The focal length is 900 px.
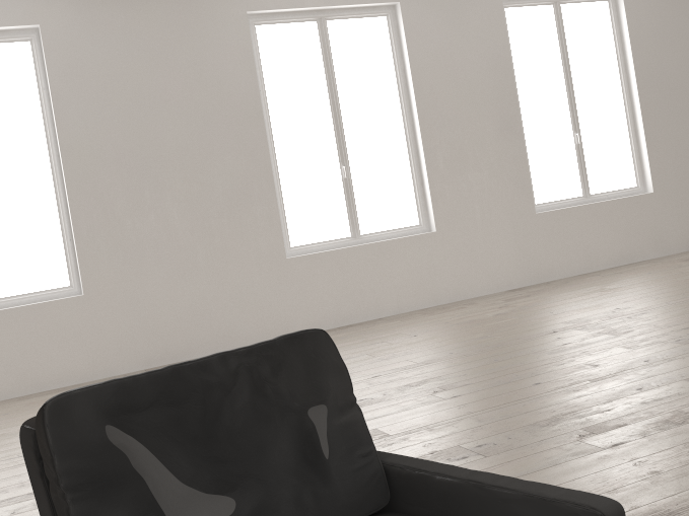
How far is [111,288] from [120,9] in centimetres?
275

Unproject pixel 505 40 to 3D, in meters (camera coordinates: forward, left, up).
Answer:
(10.43, -1.91, 2.58)

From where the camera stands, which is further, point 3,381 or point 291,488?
point 3,381

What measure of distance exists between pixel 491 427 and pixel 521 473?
817mm

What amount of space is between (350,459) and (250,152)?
7.25 metres

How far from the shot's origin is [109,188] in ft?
29.0

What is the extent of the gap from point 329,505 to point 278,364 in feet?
1.23

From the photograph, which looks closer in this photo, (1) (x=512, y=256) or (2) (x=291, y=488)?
(2) (x=291, y=488)

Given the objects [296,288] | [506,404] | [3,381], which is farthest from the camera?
[296,288]

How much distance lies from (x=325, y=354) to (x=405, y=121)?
7920mm

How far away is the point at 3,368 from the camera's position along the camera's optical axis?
28.0ft

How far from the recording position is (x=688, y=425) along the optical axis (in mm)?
4207

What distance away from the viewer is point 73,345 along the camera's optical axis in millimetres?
8740

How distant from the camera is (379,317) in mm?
9854

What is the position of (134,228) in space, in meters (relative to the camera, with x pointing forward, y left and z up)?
(8.93, 2.06, 0.29)

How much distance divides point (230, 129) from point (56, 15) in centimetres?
199

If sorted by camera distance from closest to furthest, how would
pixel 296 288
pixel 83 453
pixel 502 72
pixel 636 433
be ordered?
pixel 83 453 < pixel 636 433 < pixel 296 288 < pixel 502 72

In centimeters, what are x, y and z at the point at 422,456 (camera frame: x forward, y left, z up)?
(446, -39, -97)

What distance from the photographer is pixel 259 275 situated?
938cm

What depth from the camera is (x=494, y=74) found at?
1037 cm

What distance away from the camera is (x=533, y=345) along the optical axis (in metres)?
6.82

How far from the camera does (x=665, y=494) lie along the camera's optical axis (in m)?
3.42

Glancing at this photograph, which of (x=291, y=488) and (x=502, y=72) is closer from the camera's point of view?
(x=291, y=488)
